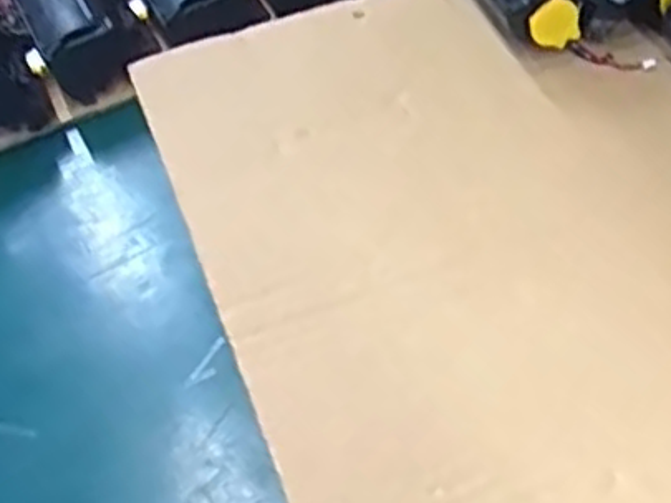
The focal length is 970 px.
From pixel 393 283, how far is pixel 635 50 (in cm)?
14.9

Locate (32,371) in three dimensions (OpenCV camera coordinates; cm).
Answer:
(-11.7, 4.6, 38.3)

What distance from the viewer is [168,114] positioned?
1.208 ft

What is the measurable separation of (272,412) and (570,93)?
175mm

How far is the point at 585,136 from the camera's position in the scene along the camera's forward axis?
0.36 metres

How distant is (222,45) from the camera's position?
0.39 meters

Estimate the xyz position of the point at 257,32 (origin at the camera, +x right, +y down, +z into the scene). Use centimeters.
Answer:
(-3.2, -9.1, 39.9)

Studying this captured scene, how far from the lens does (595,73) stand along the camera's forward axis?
378 millimetres

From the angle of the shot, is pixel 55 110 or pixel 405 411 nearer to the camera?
pixel 405 411

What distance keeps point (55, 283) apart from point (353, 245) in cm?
14.0

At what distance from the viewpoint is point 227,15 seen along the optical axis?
0.43m

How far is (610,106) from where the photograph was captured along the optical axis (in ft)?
1.21

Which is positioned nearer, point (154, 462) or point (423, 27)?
point (154, 462)

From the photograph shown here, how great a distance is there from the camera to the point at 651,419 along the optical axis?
0.29 m

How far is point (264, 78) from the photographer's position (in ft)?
1.24

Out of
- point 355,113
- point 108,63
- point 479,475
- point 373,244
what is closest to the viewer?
point 479,475

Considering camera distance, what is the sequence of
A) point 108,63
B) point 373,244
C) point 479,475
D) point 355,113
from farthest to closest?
point 108,63 > point 355,113 > point 373,244 > point 479,475

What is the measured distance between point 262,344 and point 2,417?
12.2 cm

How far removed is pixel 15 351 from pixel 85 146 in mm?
100

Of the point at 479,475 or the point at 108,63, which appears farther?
the point at 108,63

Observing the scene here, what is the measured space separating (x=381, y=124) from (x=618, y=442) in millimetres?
148

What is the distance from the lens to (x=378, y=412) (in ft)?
0.98

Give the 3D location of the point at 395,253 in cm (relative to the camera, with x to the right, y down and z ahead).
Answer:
(2.1, 0.1, 33.4)
